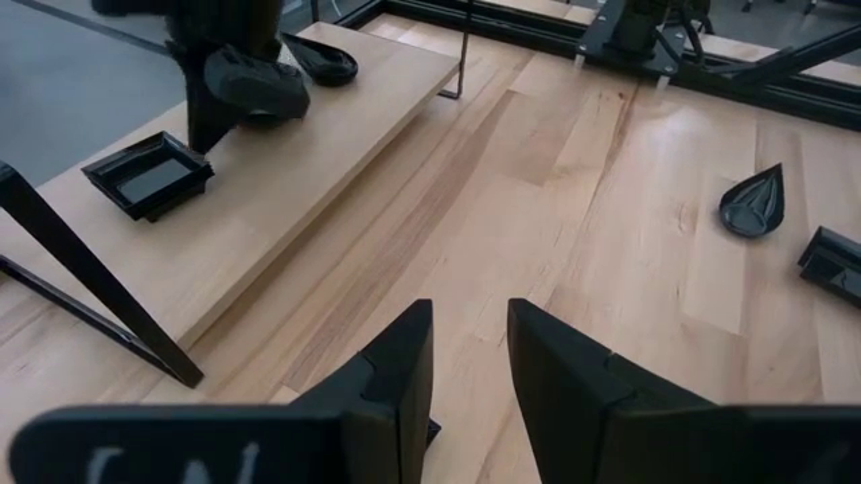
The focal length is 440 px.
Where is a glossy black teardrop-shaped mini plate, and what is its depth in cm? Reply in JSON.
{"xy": [751, 202], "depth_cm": 39.2}
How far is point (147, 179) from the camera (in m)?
0.309
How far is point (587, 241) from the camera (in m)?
0.373
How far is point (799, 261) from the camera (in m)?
0.357
